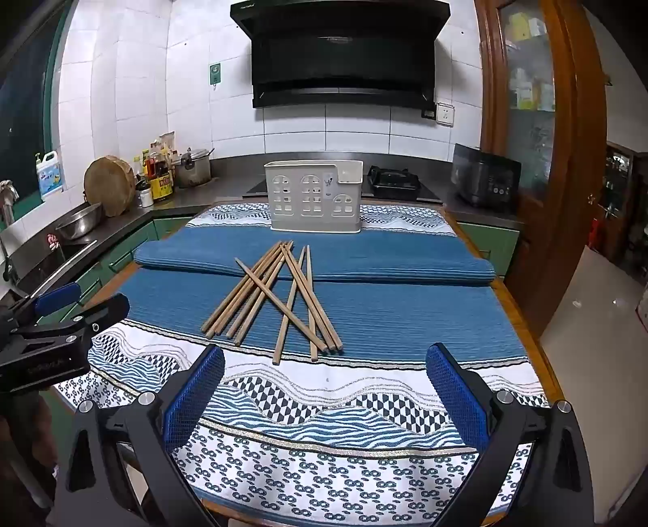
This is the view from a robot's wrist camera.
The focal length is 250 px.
<question>depth from camera for the spot at <346, 101>
Measure in millimeters.</question>
<answer>Around 977mm.</answer>
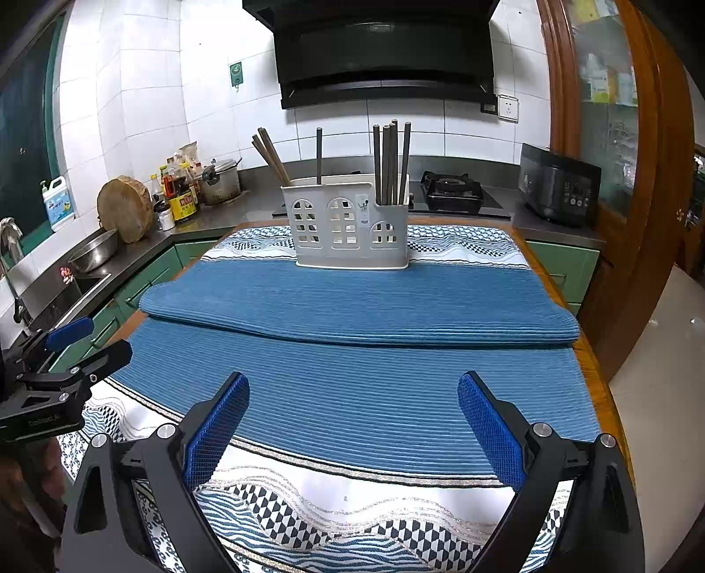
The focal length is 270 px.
<question>depth from camera for the spot at <458, 87>
Measure in millimeters.</question>
<answer>Around 774mm.</answer>
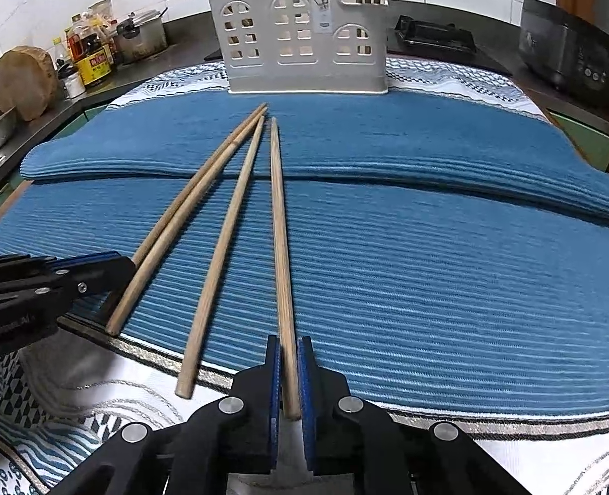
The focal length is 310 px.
<question>depth from camera for the spot at <91, 436>
Measure in millimeters.</question>
<answer>Around 103mm.</answer>
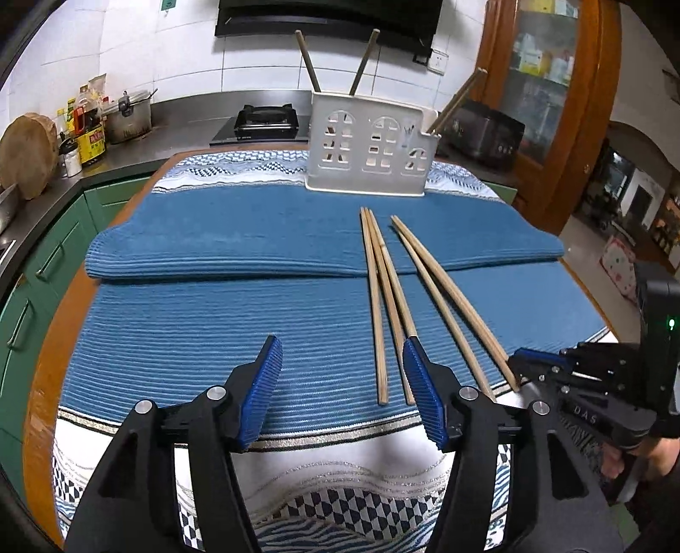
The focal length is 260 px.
<question>depth from camera for the spot at <315, 128>
Measure in millimeters.</question>
<answer>Around 303mm.</answer>
